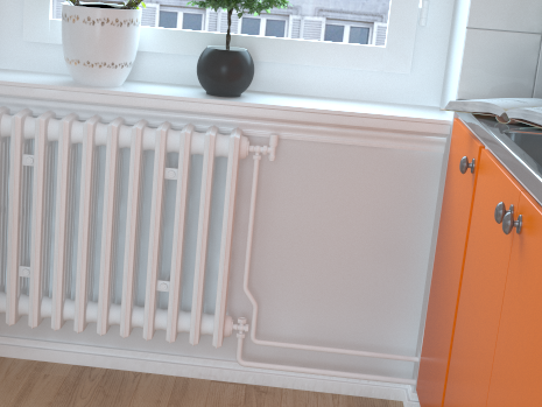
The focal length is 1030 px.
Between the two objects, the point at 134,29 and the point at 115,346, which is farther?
the point at 115,346

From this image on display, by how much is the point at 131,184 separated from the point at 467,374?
1022mm

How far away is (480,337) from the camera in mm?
2048

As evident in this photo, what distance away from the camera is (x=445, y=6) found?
113 inches

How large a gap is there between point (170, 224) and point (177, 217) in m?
0.15

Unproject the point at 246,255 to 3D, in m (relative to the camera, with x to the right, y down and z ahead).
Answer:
(-0.07, 0.14, 2.78)

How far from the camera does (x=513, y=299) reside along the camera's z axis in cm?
181

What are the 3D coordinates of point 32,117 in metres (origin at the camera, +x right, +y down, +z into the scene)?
(-0.64, -0.23, 2.72)

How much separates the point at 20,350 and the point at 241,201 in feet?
2.55

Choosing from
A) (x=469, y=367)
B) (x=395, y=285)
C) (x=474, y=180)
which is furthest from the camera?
(x=395, y=285)

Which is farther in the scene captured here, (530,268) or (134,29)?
(134,29)

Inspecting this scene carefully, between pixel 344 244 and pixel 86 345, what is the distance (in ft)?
2.59

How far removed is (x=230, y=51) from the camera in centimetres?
272

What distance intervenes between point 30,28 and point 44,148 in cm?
42

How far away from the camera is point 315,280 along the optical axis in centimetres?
287

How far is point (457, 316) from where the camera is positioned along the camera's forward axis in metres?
2.32

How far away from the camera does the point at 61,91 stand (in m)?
2.71

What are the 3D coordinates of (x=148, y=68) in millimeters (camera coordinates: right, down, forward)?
(-349, -385, 2931)

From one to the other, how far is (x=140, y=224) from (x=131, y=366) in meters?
0.43

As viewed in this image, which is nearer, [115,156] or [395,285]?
[115,156]

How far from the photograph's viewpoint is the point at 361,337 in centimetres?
290

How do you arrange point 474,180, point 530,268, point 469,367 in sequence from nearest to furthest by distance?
1. point 530,268
2. point 469,367
3. point 474,180

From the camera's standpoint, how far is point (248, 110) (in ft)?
8.88
